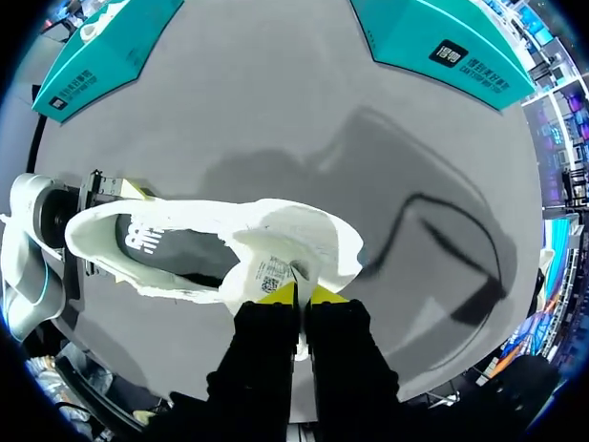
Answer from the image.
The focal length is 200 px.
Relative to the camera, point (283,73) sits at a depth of 8.6 in.
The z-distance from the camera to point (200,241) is 7.3 in.
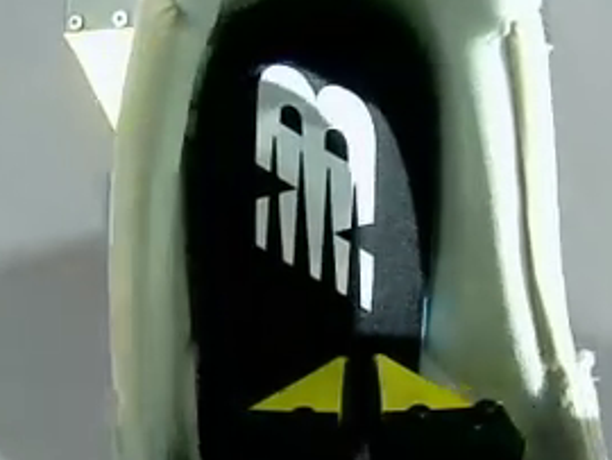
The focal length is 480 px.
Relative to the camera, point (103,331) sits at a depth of 6.2 in.
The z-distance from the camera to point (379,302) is 4.7 in.
